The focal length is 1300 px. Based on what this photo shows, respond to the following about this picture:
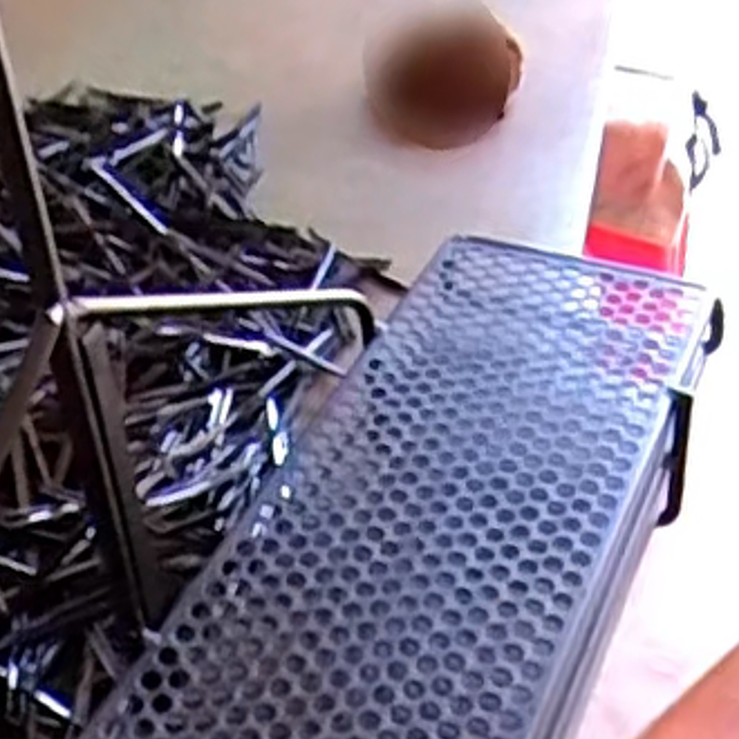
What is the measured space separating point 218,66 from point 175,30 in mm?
64

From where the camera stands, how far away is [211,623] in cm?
48.9

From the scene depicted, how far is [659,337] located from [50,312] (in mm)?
346

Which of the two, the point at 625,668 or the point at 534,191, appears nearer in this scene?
the point at 534,191

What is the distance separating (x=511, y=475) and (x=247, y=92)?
19.47 inches

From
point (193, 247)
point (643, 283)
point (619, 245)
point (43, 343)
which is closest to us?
point (43, 343)

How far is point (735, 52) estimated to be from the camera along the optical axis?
3.654 feet

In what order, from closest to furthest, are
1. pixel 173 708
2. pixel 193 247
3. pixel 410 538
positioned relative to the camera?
1. pixel 173 708
2. pixel 410 538
3. pixel 193 247

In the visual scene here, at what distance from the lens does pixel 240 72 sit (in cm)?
96.5

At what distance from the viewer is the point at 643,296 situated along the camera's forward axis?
25.44 inches

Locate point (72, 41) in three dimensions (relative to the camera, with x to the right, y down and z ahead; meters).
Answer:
(-0.238, -0.263, 1.015)

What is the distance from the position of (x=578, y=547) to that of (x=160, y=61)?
62.0 centimetres

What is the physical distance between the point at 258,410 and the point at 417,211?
0.211 m

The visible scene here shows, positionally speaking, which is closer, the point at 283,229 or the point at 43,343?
the point at 43,343

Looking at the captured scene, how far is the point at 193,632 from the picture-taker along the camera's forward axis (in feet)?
1.595

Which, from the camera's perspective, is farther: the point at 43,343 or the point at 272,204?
the point at 272,204

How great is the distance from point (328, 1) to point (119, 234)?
1.364 ft

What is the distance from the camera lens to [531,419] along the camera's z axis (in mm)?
568

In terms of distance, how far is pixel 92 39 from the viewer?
39.76 inches

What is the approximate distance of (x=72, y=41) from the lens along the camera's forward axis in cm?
101.5

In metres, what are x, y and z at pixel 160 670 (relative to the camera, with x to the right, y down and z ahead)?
(-0.075, 0.107, 0.472)

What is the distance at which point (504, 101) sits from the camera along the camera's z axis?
94.6 centimetres

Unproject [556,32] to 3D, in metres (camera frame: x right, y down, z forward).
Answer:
(0.154, -0.277, 1.062)
